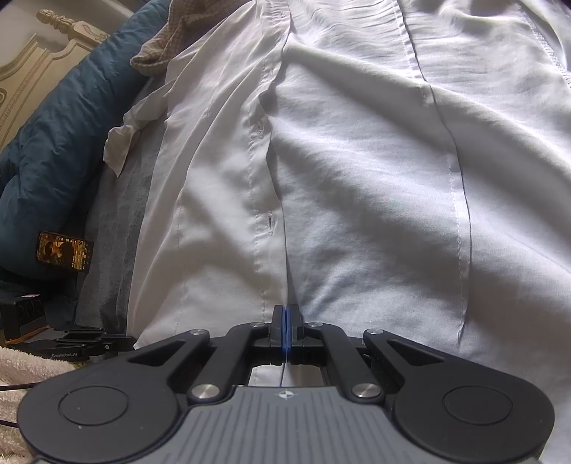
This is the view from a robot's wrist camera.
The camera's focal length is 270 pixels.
Which object has the greater depth, the point at 296,134 or the point at 178,119?
Answer:
the point at 178,119
Camera distance of the point at 409,261, in cm?
Answer:
around 12.4 centimeters
I wonder if the point at 146,104 is further away from the camera than the point at 355,17. True or false?
Answer:
true
